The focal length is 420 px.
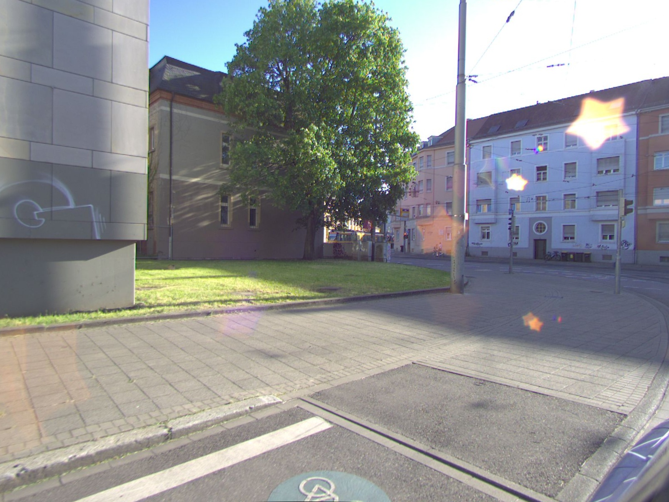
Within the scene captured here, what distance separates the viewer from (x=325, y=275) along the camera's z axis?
16.0 metres

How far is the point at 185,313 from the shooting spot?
24.6 ft

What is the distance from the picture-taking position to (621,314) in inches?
384

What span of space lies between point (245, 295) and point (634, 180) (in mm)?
47645

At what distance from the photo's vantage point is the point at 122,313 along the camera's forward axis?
7096 mm

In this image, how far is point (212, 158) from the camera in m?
26.7

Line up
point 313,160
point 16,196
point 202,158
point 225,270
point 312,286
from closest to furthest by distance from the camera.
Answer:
point 16,196
point 312,286
point 225,270
point 313,160
point 202,158

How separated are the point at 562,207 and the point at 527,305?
43.5 m

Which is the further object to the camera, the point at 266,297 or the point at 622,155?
the point at 622,155

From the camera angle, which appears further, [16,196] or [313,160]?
[313,160]

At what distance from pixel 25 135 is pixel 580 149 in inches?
2068

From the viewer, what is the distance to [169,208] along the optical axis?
24.8 meters

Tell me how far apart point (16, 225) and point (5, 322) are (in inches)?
62.8

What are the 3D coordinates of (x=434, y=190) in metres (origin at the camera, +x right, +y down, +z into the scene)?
(14.17, -8.23, 60.27)

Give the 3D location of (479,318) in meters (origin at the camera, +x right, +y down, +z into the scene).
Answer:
(2.99, 1.34, 8.82)

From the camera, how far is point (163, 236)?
24.6m

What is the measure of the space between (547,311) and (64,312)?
1028 centimetres

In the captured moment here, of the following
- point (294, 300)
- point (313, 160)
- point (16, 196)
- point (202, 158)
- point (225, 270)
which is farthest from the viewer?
point (202, 158)

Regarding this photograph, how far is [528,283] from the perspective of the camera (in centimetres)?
1700

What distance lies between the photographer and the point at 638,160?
4373cm

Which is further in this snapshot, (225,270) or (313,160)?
(313,160)

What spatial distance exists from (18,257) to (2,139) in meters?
1.93

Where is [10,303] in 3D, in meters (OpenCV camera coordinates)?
(-5.60, 0.87, 6.83)
